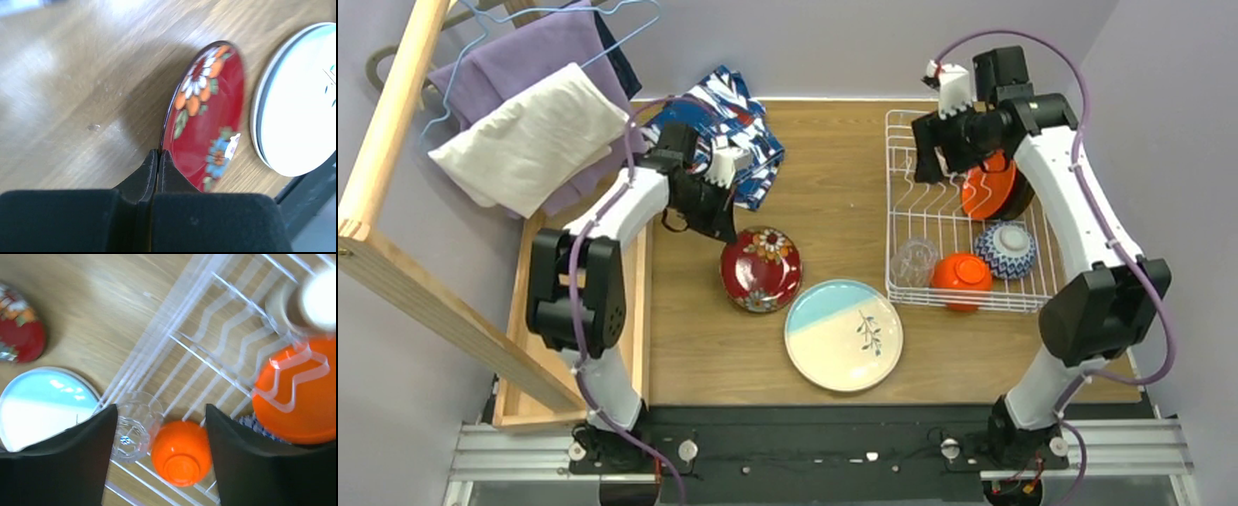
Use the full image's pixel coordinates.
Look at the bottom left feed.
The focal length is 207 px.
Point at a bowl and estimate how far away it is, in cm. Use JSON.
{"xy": [181, 456], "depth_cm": 30.4}
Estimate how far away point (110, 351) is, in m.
0.361
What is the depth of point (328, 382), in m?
0.253
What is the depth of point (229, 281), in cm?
32.1
